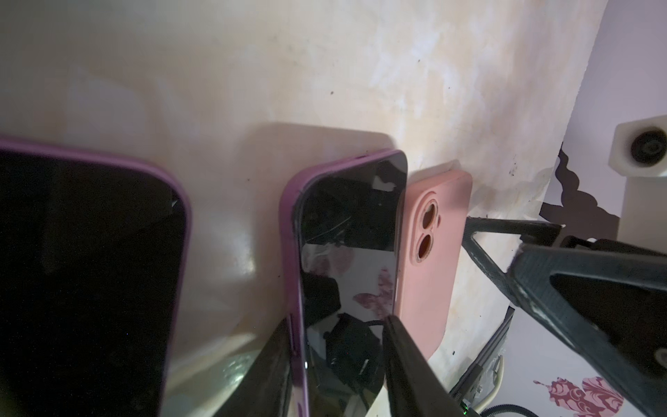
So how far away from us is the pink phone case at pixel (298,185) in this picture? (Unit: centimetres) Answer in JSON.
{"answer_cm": 7.5}
